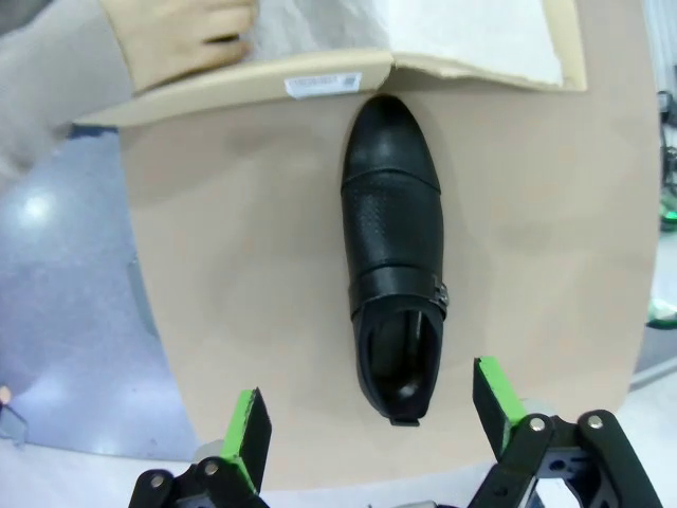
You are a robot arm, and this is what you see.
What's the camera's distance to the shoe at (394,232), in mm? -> The shoe at (394,232) has a depth from the camera of 290 mm.
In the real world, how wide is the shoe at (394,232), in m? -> The shoe at (394,232) is approximately 0.078 m in width.
